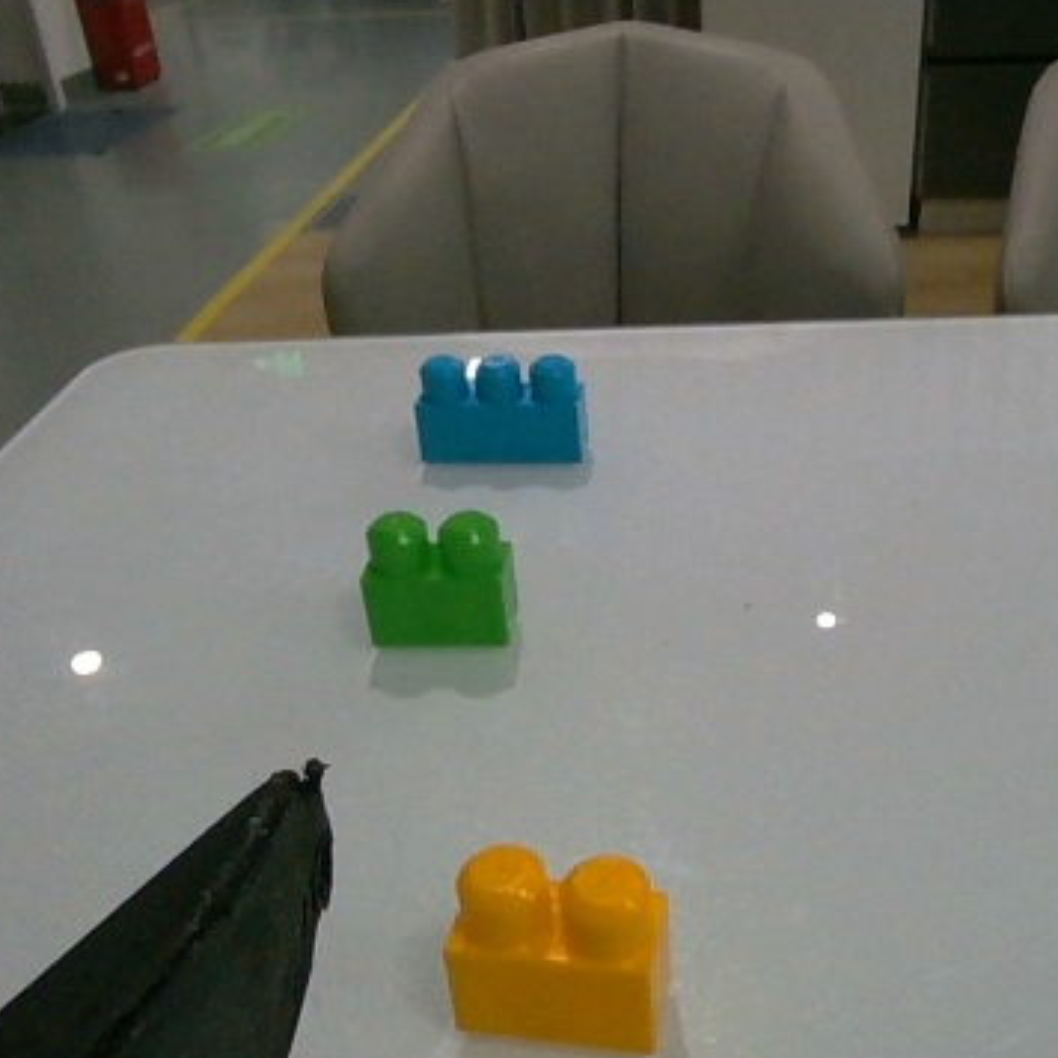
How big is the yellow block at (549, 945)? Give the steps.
Real size: about 6.5 cm
Edges: (450, 934), (666, 958)
Size in the image = sqrt((666 - 450)^2 + (958 - 934)^2) = 217 px
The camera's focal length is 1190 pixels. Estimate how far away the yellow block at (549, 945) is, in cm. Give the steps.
Distance from the camera = focal length * real size / size in the image = 1190 * 6.5 / 217 = 35.6 cm
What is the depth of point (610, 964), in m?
0.35
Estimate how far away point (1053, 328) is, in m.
0.87
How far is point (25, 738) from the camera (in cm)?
50.9
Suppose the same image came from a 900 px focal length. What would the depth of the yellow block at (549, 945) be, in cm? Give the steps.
Distance from the camera = focal length * real size / size in the image = 900 * 6.5 / 217 = 27.0 cm
